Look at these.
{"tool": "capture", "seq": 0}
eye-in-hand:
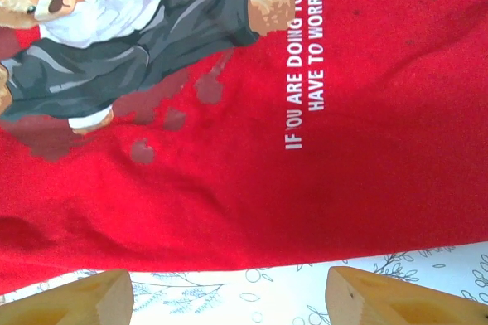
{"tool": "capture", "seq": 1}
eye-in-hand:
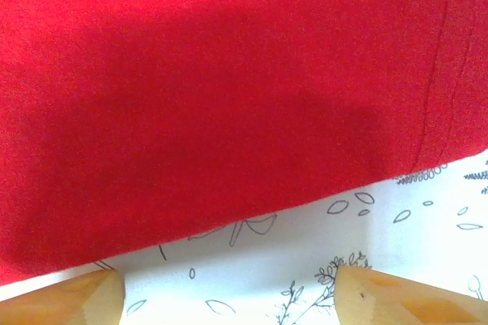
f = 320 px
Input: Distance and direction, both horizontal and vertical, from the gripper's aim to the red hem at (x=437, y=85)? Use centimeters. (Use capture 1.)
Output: 5.8 cm right and 5.3 cm up
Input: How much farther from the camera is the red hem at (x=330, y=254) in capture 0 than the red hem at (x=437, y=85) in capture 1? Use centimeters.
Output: 8.6 cm
